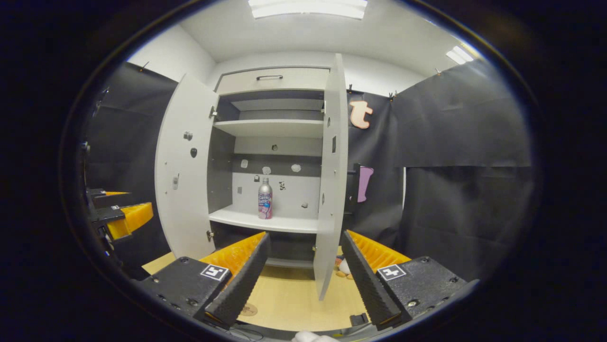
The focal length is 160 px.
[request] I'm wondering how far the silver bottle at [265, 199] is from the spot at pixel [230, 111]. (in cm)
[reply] Estimated: 52.9 cm.
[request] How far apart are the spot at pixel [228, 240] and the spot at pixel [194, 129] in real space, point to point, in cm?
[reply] Estimated: 65.5 cm.
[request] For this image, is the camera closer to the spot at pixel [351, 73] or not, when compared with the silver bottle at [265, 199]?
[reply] No.
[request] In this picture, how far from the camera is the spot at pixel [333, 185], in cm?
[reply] Its depth is about 32.8 cm.
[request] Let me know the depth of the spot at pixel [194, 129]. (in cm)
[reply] It's about 41.3 cm away.
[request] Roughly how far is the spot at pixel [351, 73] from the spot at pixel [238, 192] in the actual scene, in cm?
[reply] Around 149.1 cm, point to point.
